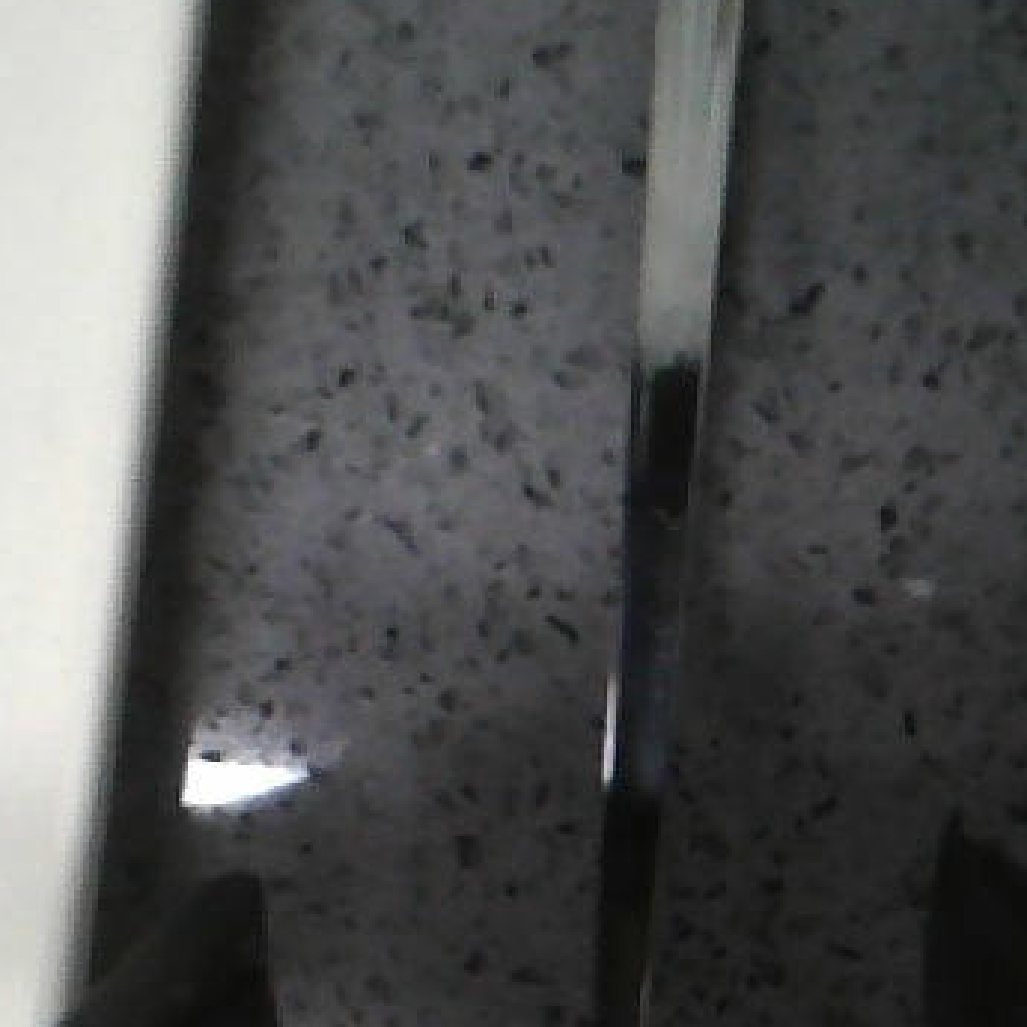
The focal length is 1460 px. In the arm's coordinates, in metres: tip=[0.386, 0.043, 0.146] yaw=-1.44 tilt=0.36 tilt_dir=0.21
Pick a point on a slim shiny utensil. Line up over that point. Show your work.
Slim shiny utensil: pixel (698, 7)
Going straight down, the gripper lands at: (618, 881)
Error right in the picture ≈ 0.010 m
Error up in the picture ≈ 0.087 m
Picture right, in the arm's axes = (cos(yaw), sin(yaw)) = (cos(-1.44), sin(-1.44)) = (0.130, -0.991)
Picture up, in the arm's axes = (-sin(yaw), cos(yaw)) = (0.991, 0.130)
Move = error right * picture right + error up * picture up = 0.010 * (0.130, -0.991) + 0.087 * (0.991, 0.130) = (0.088, 0.001) m
Target = tip + move = (0.386, 0.043) + (0.088, 0.001) = (0.474, 0.044) m
Distance to move = sqrt(0.088^2 + 0.001^2) = 0.088 m
Lined up before the move (within 0.02 m)? 0.088 >= 0.02, so no
